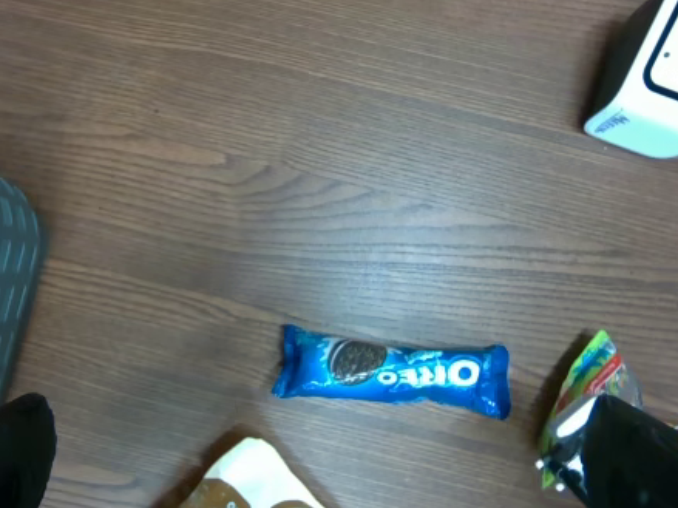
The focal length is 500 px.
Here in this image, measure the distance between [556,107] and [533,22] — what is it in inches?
3.27

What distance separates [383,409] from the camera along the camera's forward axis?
0.438 meters

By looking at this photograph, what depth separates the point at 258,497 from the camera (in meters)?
0.397

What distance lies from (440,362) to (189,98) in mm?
310

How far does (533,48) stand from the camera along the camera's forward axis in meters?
0.471

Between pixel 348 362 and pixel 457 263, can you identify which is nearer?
pixel 348 362

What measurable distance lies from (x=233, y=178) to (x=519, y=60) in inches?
11.19

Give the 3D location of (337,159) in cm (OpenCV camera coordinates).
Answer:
(-0.2, -8.4, 44.5)

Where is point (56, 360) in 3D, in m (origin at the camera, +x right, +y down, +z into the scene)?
(-0.239, 0.090, 0.410)

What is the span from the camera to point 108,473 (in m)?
0.410

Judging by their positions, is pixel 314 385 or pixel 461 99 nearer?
pixel 314 385

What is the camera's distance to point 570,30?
47.6 centimetres

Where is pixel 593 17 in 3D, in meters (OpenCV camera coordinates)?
(0.240, -0.223, 0.480)

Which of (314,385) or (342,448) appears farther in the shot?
(342,448)

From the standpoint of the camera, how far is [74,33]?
42.5cm

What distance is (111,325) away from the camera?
0.416 metres

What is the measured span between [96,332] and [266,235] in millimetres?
166

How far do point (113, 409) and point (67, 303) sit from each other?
0.322 feet

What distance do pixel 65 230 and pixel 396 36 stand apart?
0.340 m

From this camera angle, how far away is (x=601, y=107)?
0.438 metres

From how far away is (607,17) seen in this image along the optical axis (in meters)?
0.481
